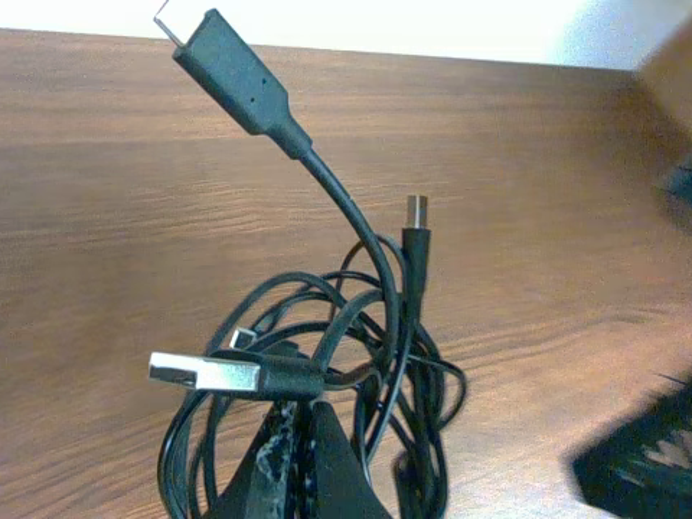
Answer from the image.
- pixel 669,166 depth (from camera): 74 cm
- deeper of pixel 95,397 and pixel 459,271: Pixel 459,271
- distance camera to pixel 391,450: 34 cm
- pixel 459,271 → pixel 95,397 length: 33 cm
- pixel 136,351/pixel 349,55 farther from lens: Pixel 349,55
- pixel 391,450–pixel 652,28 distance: 83 cm
